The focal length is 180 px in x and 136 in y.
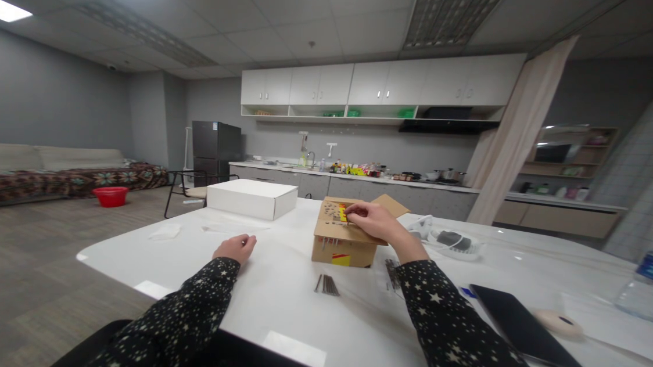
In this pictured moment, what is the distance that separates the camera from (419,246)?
0.307 metres

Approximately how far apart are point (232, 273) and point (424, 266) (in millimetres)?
342

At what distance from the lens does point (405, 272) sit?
0.288 meters

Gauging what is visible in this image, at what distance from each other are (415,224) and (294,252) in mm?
487

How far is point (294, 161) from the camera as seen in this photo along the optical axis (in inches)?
119.76

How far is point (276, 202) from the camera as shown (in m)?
0.707

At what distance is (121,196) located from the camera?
225.2cm

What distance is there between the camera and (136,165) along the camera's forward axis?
3.421m

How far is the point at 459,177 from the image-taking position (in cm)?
256.9

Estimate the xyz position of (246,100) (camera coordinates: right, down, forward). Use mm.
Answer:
(-1215, -1660, 2667)

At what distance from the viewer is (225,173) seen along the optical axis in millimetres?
3097

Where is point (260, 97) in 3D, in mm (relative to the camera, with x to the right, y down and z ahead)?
(-958, -1629, 2534)

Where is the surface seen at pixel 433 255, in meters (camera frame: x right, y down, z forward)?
(0.327, 0.298, 0.598)

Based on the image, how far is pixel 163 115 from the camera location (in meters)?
3.187

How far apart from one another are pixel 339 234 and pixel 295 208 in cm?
60.8

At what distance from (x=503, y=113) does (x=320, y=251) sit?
2.657 meters
